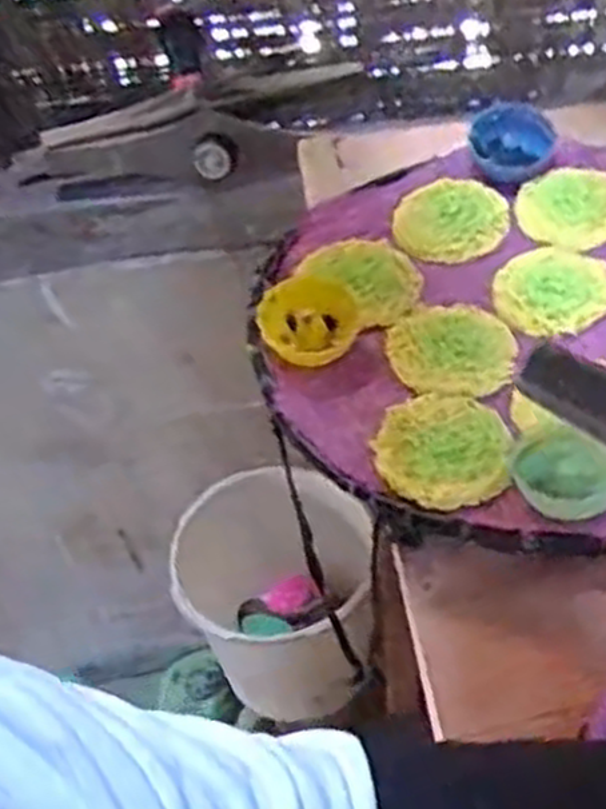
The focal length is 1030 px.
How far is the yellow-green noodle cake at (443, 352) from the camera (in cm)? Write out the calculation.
Edges: (384, 350), (518, 350)
Physical size ≈ 8.3 cm
Apparent size = 518 - 384 = 134 px
Distance = focal length × physical size / apparent size = 1030 × 8.3 / 134 = 63.8 cm
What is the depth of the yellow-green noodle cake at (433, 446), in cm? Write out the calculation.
Edges: (370, 445), (513, 445)
Physical size ≈ 8.1 cm
Apparent size = 513 - 370 = 143 px
Distance = focal length × physical size / apparent size = 1030 × 8.1 / 143 = 58.3 cm
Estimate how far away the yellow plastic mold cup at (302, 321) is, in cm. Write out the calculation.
Edges: (255, 321), (361, 321)
Physical size ≈ 6.7 cm
Apparent size = 361 - 255 = 106 px
Distance = focal length × physical size / apparent size = 1030 × 6.7 / 106 = 65.1 cm
